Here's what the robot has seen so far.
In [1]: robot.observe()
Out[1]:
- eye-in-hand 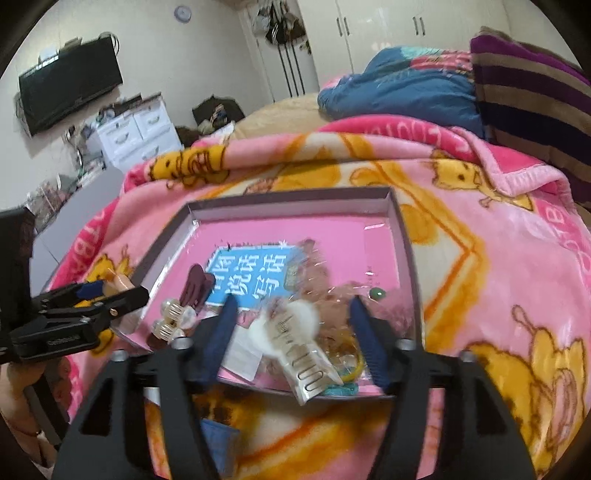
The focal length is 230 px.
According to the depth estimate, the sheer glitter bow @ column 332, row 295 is 14.0 cm from the camera.
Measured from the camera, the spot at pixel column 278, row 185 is 37.9 cm away.
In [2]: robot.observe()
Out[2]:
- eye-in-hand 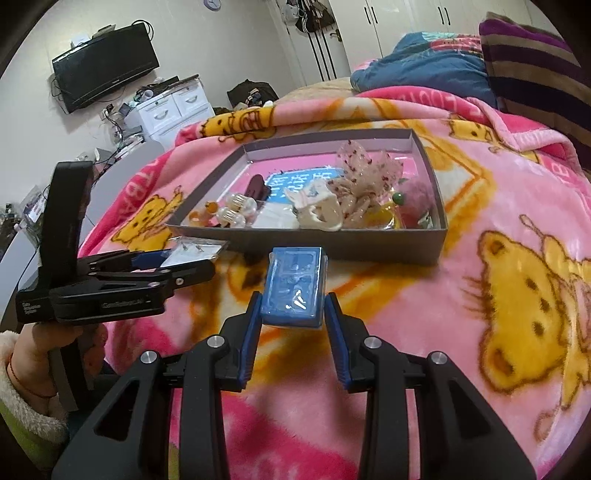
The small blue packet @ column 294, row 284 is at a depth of 11.1 cm.
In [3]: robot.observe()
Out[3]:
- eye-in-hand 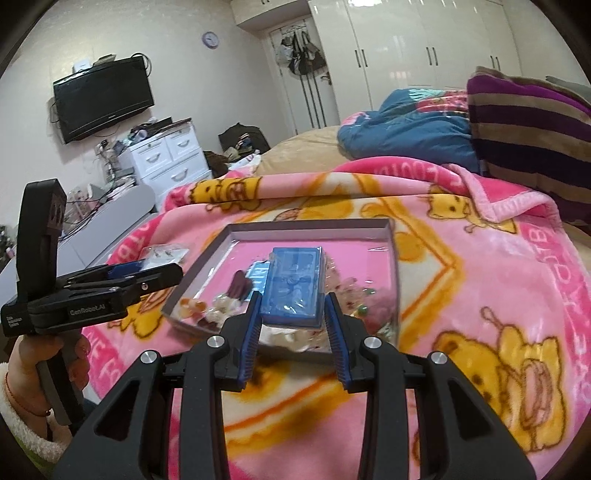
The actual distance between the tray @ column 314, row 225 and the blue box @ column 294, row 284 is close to 28.0 cm.
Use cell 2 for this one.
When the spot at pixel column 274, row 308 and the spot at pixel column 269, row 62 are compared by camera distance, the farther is the spot at pixel column 269, row 62.
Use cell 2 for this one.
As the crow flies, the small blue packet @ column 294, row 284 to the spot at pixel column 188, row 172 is 46.7 cm.
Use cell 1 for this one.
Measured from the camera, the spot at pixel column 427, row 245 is 22.3 cm away.
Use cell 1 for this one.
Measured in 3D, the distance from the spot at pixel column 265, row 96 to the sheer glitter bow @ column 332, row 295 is 351.1 cm.
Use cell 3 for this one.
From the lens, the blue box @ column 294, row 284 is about 11.3 cm away.
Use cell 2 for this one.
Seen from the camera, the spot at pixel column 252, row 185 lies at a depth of 28.8 cm.
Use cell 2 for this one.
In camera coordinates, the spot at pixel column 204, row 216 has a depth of 25.4 cm.
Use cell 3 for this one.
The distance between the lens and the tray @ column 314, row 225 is 38.6 cm.
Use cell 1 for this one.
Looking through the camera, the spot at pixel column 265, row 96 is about 282.5 cm away.
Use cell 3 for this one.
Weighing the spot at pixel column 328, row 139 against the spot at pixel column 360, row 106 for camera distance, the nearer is the spot at pixel column 328, row 139.
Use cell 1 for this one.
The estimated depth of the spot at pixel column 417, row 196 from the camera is 28.3 cm.
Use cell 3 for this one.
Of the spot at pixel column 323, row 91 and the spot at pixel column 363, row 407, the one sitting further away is the spot at pixel column 323, row 91.
